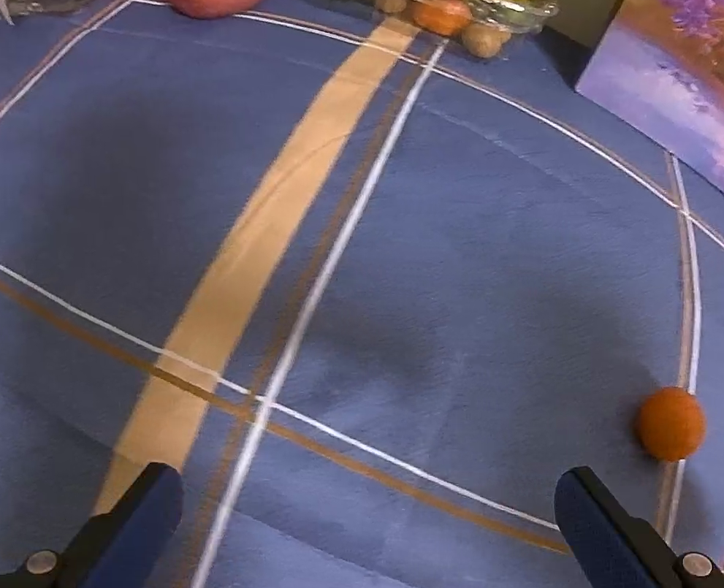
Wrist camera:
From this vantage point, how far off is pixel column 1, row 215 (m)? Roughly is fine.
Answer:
0.17
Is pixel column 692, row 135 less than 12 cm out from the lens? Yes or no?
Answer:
no
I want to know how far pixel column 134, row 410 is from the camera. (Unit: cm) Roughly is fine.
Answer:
15
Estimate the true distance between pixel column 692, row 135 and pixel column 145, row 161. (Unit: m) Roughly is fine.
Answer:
0.38
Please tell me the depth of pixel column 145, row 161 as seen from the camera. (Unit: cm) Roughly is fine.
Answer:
20
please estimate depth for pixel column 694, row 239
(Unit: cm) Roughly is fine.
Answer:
25
